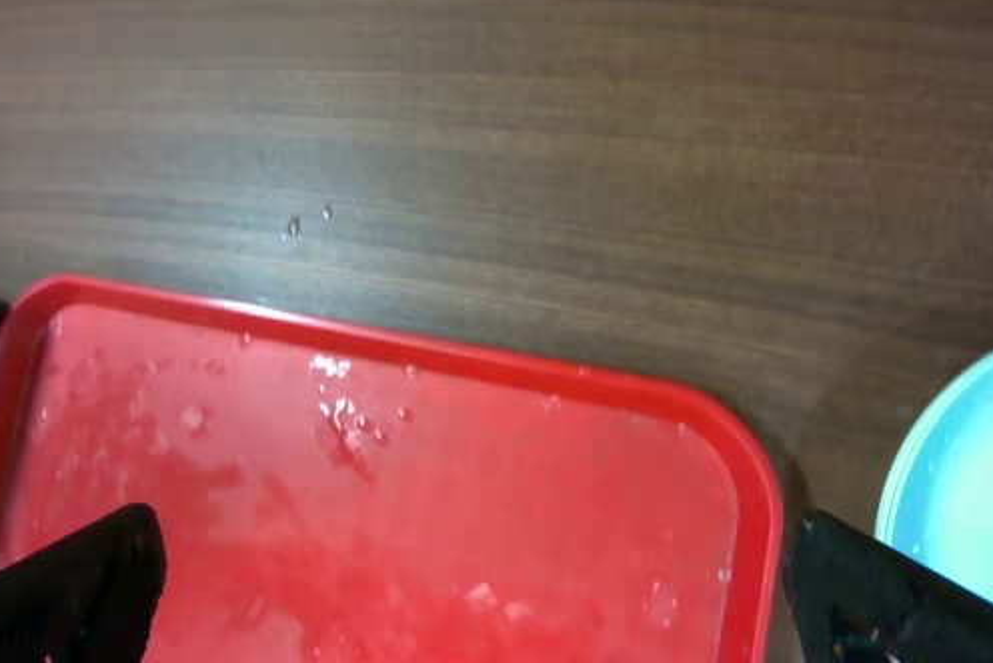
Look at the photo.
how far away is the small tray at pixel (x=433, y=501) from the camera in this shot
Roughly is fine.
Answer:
Approximately 29 centimetres
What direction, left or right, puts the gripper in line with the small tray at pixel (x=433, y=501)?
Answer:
Left
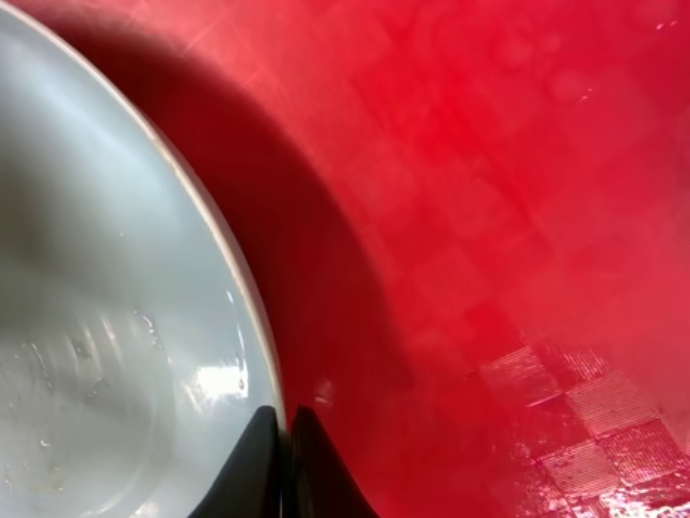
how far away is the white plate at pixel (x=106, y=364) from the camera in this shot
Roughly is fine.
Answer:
Approximately 12 centimetres
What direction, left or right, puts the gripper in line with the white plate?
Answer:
Left
